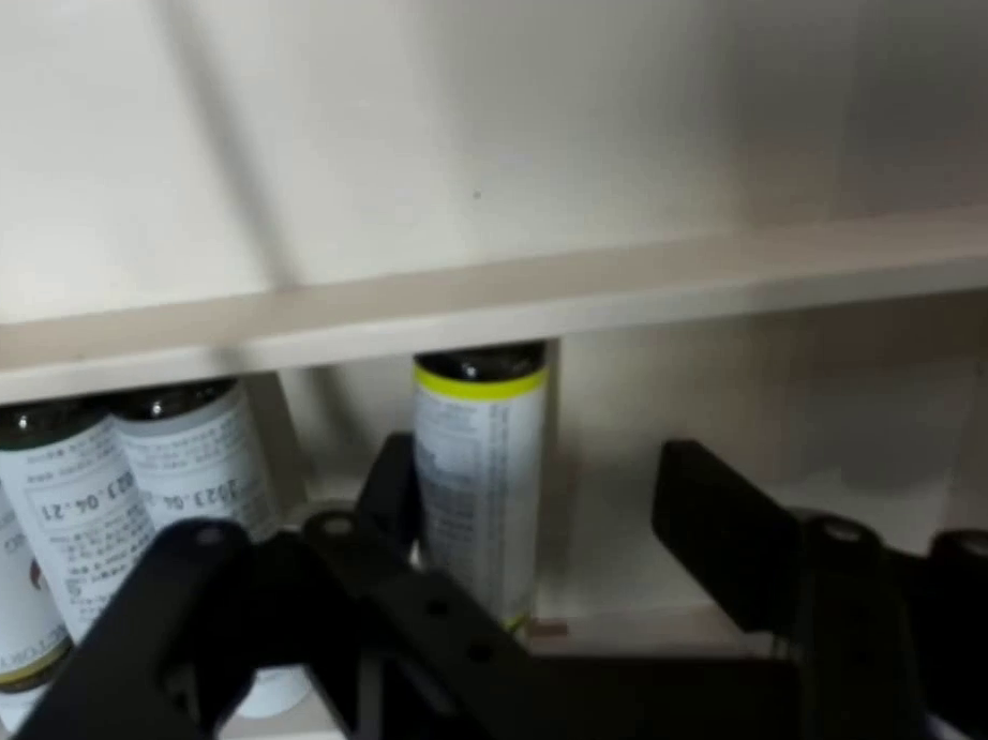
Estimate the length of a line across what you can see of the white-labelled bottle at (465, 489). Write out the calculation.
Actual size ≈ 2.1 cm
Edge pixels: (420, 490), (540, 489)
Size in pixels = √((540 - 420)² + (490 - 489)²) = 120 px
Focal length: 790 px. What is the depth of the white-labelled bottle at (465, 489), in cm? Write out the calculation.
Depth = focal length · actual size / size in pixels = 790 · 2.1 / 120 = 13.8 cm
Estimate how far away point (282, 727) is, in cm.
16.6
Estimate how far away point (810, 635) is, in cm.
9.1
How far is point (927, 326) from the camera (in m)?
0.15
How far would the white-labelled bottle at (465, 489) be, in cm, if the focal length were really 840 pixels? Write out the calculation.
Depth = focal length · actual size / size in pixels = 840 · 2.1 / 120 = 14.7 cm
